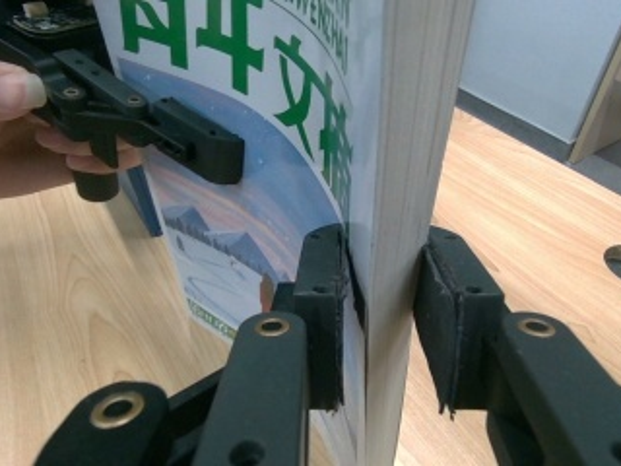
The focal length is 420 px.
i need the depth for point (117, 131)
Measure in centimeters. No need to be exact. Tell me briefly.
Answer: 18 cm or so.
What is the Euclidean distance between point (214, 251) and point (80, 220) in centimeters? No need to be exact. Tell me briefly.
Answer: Just about 24 cm.
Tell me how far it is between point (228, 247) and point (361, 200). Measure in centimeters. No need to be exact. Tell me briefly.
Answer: ~13 cm
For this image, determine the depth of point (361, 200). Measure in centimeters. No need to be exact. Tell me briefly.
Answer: I'd say 9 cm.
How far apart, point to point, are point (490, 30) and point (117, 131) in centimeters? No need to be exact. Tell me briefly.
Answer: I'd say 170 cm.
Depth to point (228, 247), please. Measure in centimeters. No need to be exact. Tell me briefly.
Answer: Approximately 20 cm.
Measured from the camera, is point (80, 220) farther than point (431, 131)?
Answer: yes
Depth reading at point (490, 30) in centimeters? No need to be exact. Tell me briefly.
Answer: Point (490, 30) sits about 153 cm away.
